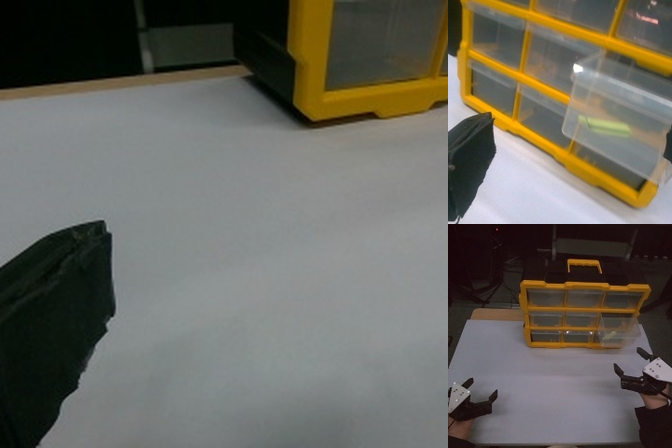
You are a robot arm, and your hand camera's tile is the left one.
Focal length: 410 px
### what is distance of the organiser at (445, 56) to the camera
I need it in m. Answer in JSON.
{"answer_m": 0.330}

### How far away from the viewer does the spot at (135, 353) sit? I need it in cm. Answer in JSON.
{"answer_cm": 16.1}

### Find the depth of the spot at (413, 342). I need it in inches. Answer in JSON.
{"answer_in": 6.2}

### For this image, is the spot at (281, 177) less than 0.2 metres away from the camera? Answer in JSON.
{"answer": false}

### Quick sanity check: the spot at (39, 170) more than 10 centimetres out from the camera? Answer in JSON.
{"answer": true}

